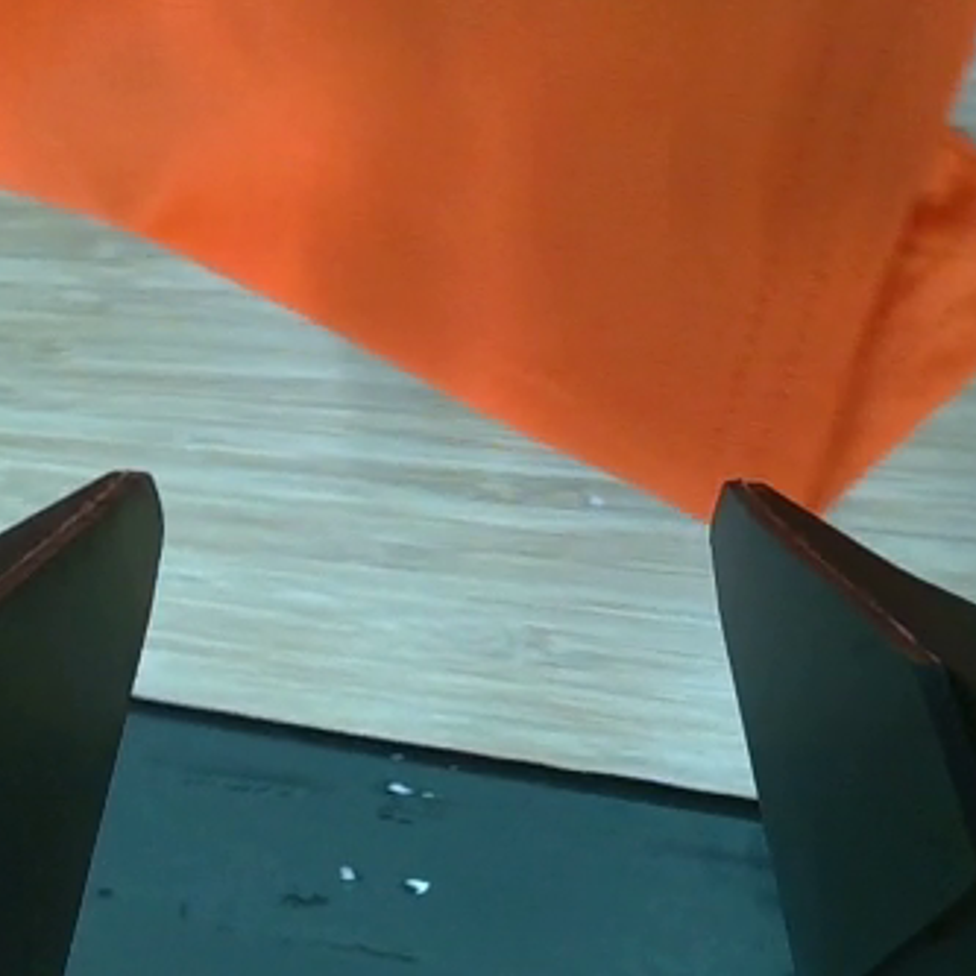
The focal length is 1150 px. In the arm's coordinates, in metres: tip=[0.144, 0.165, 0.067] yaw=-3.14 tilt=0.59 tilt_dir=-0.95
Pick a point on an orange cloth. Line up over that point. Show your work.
Orange cloth: pixel (520, 19)
Going straight down, the gripper lands at: (547, 362)
Gap right in the image ≈ -0.006 m
Gap up in the image ≈ 0.056 m
Image right, in the arm's axes = (cos(yaw), sin(yaw)) = (cos(-3.14), sin(-3.14)) = (-1.000, -0.002)
Image up, in the arm's axes = (-sin(yaw), cos(yaw)) = (0.002, -1.000)
Move = gap right × image right + gap up × image up = -0.006 × (-1.000, -0.002) + 0.056 × (0.002, -1.000) = (0.006, -0.056) m
Goal = tip + move = (0.144, 0.165) + (0.006, -0.056) = (0.150, 0.109) m
Length of the move = √(0.006² + (-0.056)²) = 0.056 m
Lined up already (within 0.02 m)? 0.056 ≥ 0.02, so no
